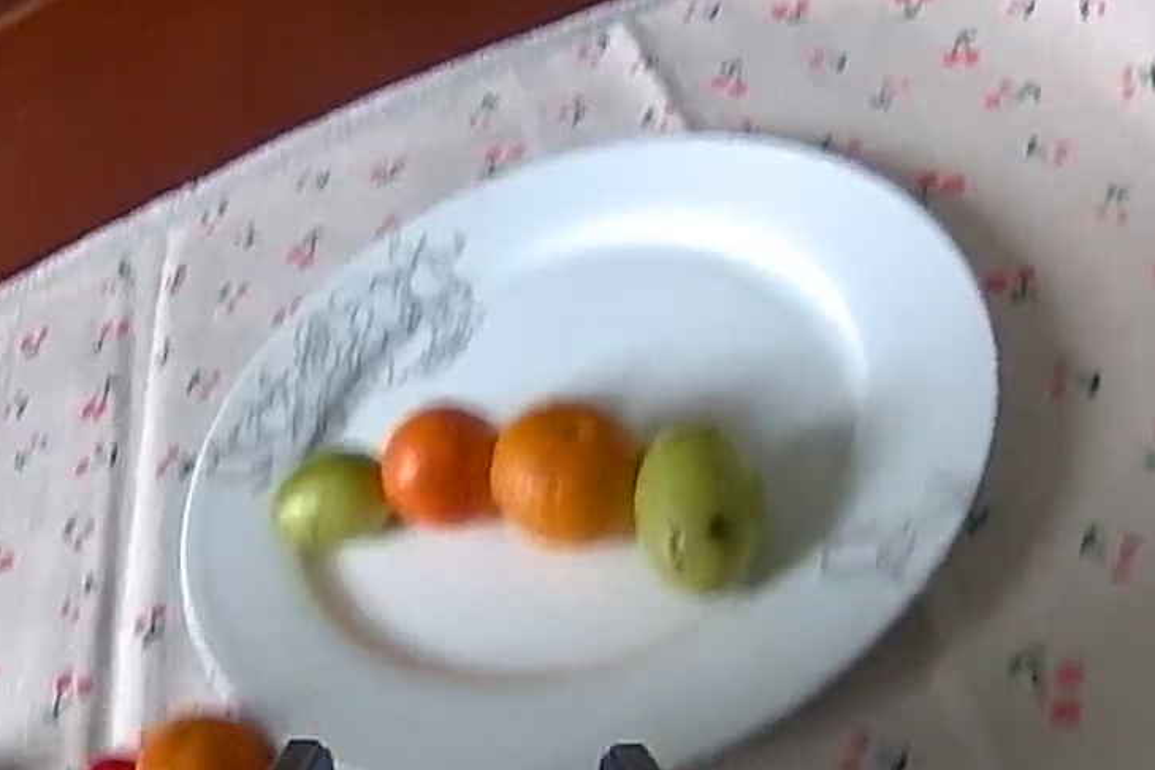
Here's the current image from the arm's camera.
> Which is closest to the camera between the green fruit at pixel (704, 504) and the white plate? Answer in a sentence.
The closer one is the green fruit.
> teleop here, will the orange at pixel (563, 476) fit between the pads at 2 centimetres open? Return a boolean.
False
> teleop here, will the green fruit at pixel (704, 504) fit between the pads at 1.2 centimetres open? Return a boolean.
False
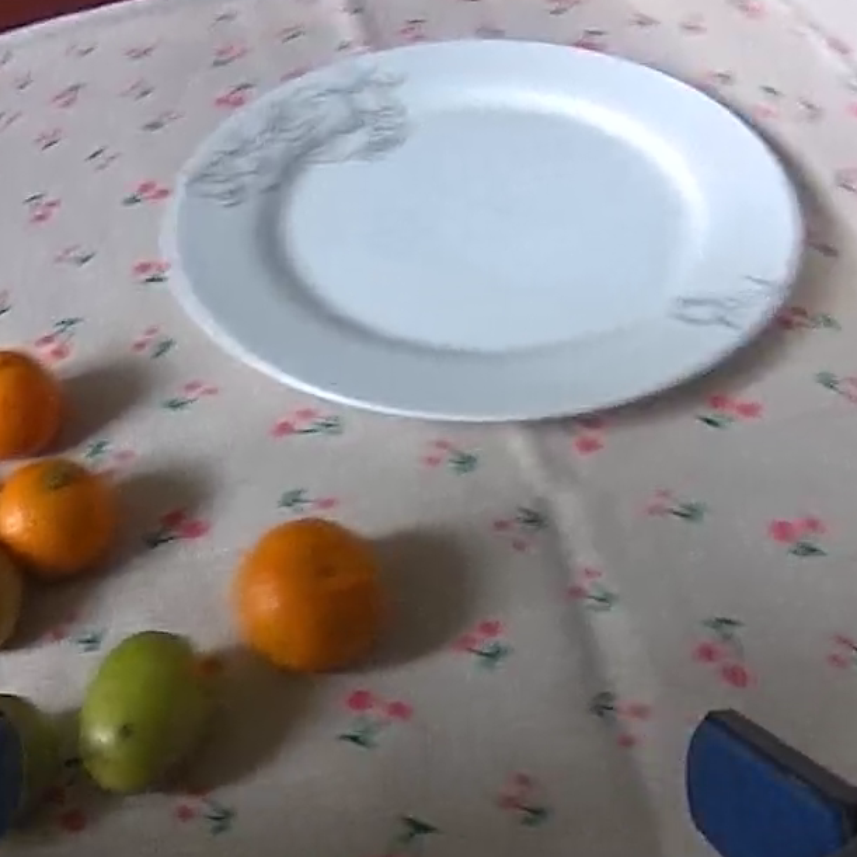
> Which is closest to the camera between the white plate and the green fruit at pixel (147, 704)? Answer in a sentence.
The closer one is the green fruit.
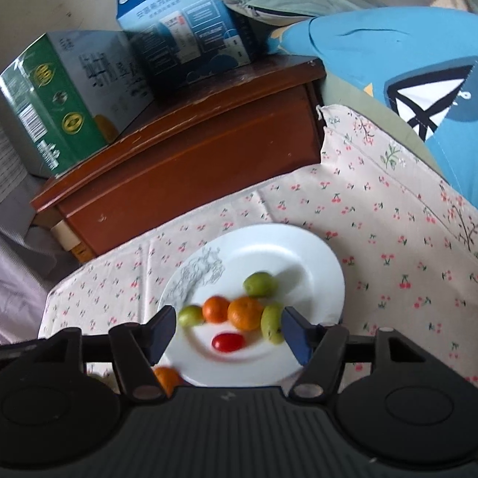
> Which is closest to the camera between the cloth at pixel (415, 278) and the white plate? Answer in a sentence.
The closer one is the cloth.
